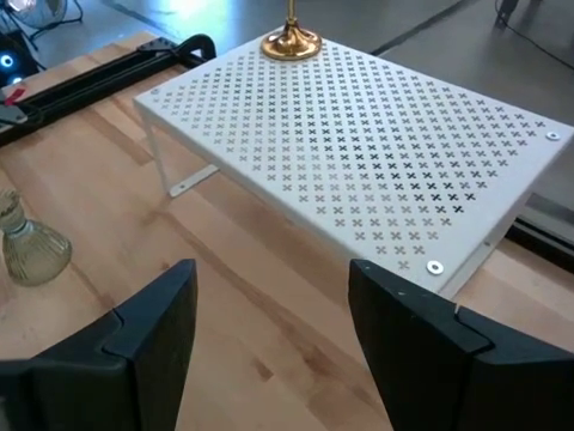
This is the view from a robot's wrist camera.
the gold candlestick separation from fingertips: 0.36 meters
